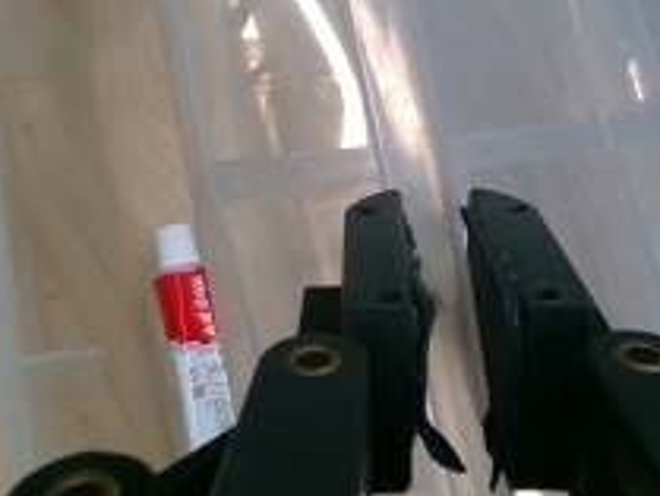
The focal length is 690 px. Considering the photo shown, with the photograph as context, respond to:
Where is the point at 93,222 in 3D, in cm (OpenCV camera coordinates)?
(-8.9, -1.0, 26.6)

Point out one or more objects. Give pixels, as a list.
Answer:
- inner tray (405, 105)

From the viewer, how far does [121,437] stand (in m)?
0.251

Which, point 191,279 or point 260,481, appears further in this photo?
point 191,279

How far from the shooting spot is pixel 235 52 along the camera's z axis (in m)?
0.285

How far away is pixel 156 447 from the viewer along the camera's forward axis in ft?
0.832

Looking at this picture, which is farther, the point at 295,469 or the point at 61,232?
the point at 61,232

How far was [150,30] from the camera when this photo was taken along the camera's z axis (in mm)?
292

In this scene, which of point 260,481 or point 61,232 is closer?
point 260,481

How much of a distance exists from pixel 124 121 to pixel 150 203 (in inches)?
1.41

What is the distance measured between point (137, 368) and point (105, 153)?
0.084m

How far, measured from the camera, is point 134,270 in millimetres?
266

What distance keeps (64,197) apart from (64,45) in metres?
0.064

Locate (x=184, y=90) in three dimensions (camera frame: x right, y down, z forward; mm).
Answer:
(-59, -65, 281)

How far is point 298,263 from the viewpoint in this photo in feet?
0.910

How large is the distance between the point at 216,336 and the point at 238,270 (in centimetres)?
3.4

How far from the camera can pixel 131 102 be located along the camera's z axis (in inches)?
11.09

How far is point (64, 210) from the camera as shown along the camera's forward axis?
264 millimetres
